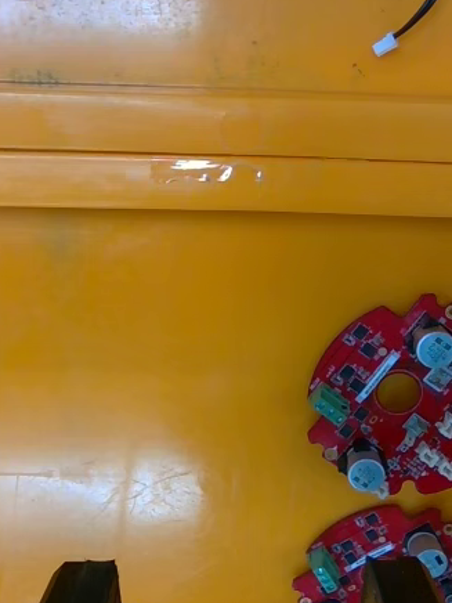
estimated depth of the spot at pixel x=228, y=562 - 0.278 m
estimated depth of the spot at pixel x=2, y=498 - 0.267 m
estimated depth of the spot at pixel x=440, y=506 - 0.264 m
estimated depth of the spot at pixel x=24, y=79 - 0.207 m
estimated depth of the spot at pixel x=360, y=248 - 0.225 m
